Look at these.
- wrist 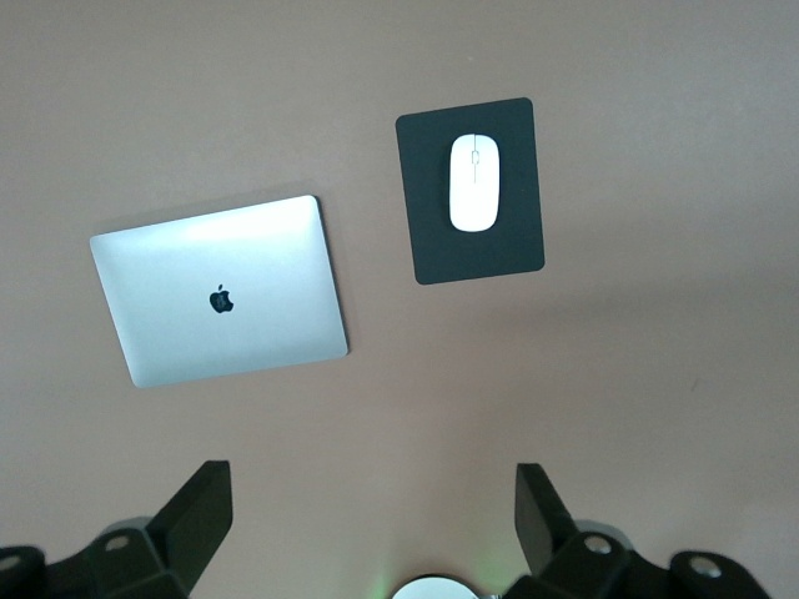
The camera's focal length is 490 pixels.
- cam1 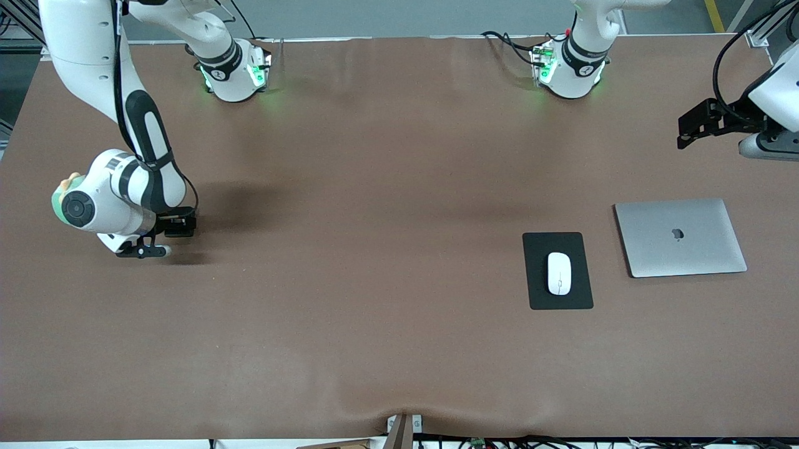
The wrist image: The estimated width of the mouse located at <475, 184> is 5.8 cm.
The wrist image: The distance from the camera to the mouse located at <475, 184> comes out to 56.7 cm.
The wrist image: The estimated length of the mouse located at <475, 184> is 11.1 cm.
